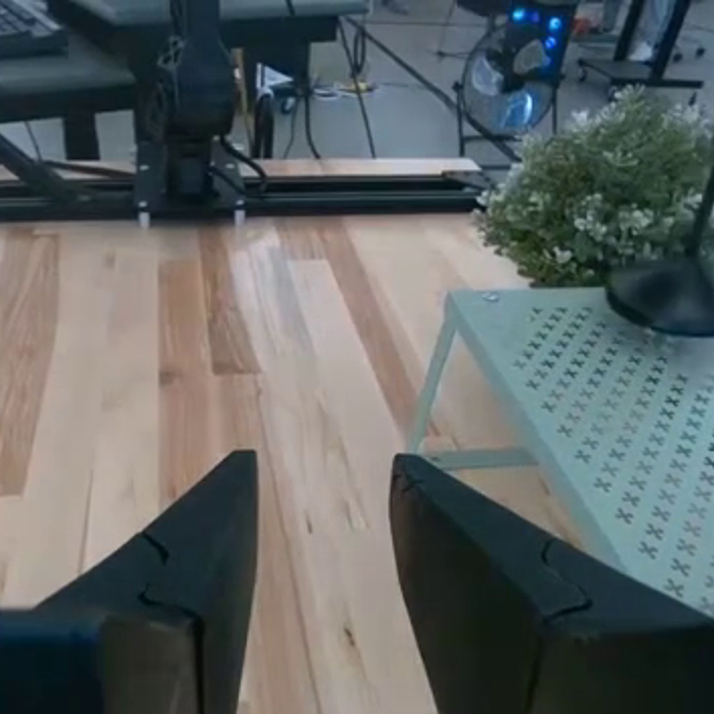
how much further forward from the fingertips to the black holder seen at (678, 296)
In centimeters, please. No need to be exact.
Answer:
24 centimeters
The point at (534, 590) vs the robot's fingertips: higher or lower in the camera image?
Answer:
lower
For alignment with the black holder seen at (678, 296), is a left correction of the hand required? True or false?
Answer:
false
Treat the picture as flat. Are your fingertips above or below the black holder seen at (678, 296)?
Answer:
below
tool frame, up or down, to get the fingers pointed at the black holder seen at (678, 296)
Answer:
down
